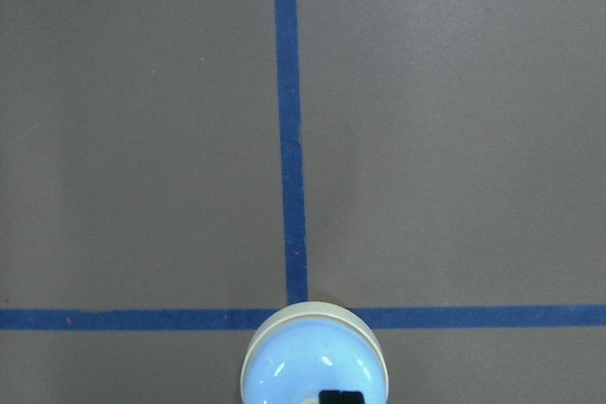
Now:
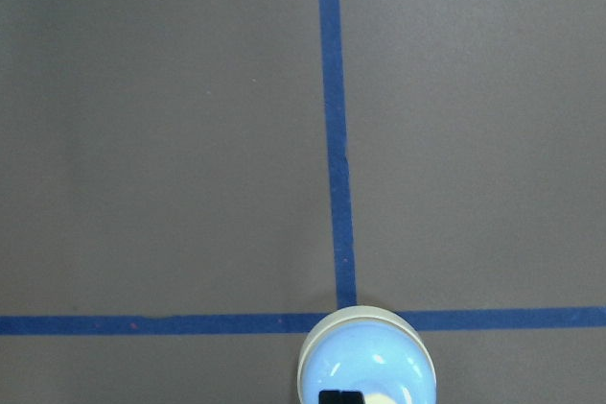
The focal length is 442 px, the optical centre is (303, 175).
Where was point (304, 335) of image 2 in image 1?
[251, 332]
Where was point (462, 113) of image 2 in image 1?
[424, 99]
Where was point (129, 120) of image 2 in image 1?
[67, 98]
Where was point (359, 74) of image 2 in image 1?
[315, 54]
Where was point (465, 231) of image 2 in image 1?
[425, 224]
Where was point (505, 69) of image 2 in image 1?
[471, 52]
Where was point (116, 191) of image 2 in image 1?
[52, 175]
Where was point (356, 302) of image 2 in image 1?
[307, 298]
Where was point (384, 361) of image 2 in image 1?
[331, 362]
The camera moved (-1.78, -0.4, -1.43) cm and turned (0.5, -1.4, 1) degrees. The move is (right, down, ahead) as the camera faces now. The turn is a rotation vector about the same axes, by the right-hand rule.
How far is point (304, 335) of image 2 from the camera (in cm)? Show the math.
Same point in image 1: (251, 332)
Lens distortion: small
With the camera's turn undone = (251, 332) rotated by (-0.5, 1.4, -1) degrees = (265, 337)
Parallax in x = 265 − 304 = -39 px
Pixels from centre = 265 − 303 = -38 px
Depth = (focal length × move right − pixels from centre × move ahead) / parallax = (442 × (-1.78) − (-38) × (-1.43)) / (-39) = (-786.76 − 54.34) / (-39) = -841.1 / (-39) = 21.6 cm
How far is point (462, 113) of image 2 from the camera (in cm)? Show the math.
Same point in image 1: (424, 99)
Lens distortion: small
With the camera's turn undone = (424, 99) rotated by (-0.5, 1.4, -1) degrees = (434, 100)
Parallax in x = 434 − 462 = -28 px
Pixels from centre = 434 − 303 = 131 px
Depth = (focal length × move right − pixels from centre × move ahead) / parallax = (442 × (-1.78) − 131 × (-1.43)) / (-28) = (-786.76 − (-187.33)) / (-28) = -599.43 / (-28) = 21.4 cm
